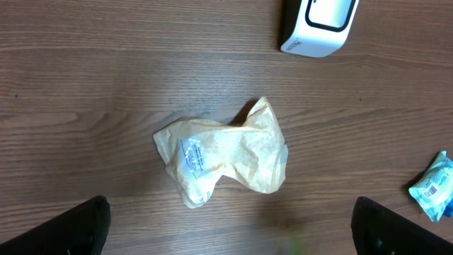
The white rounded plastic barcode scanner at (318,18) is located 0.328 m from the end effector's fingertips.
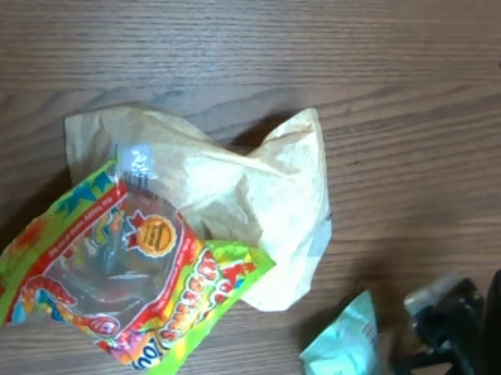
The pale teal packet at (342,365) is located 0.330 m from the end effector's fingertips.
